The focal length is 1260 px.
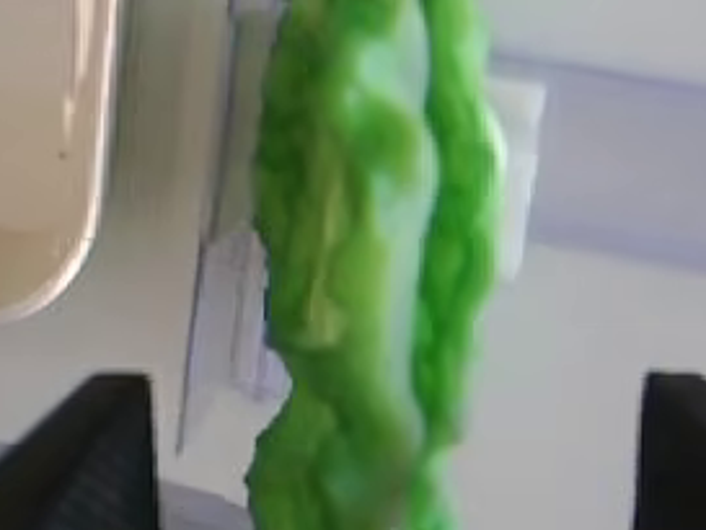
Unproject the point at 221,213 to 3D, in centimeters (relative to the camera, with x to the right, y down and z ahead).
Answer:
(-2.6, -1.0, 24.7)

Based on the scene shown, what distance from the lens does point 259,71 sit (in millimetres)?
236

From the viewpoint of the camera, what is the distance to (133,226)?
25.1 cm

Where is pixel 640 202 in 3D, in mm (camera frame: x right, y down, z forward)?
(52, -11, 228)

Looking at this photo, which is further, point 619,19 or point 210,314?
point 210,314

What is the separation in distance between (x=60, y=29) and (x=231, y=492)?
10.0cm

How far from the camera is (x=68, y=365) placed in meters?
0.265

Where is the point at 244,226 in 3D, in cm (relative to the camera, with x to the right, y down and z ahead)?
(-2.1, -0.8, 24.8)

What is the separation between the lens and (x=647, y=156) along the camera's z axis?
8.85 inches

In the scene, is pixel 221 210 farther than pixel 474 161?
Yes

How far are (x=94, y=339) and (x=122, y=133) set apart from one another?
45 millimetres

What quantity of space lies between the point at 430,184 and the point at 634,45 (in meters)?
0.114

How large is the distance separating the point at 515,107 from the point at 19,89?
0.315ft

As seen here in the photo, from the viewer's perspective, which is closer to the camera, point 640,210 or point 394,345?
point 394,345

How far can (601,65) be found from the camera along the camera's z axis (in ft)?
0.726

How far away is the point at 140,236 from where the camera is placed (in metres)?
0.252

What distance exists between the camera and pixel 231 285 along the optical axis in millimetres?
252

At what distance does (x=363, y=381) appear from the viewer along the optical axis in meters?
0.117

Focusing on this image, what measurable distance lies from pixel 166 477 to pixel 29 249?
0.057 m

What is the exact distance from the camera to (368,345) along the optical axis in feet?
0.380

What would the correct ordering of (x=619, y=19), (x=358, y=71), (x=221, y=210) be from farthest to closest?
(x=221, y=210) → (x=619, y=19) → (x=358, y=71)

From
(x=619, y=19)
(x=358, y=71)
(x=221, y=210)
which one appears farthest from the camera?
(x=221, y=210)
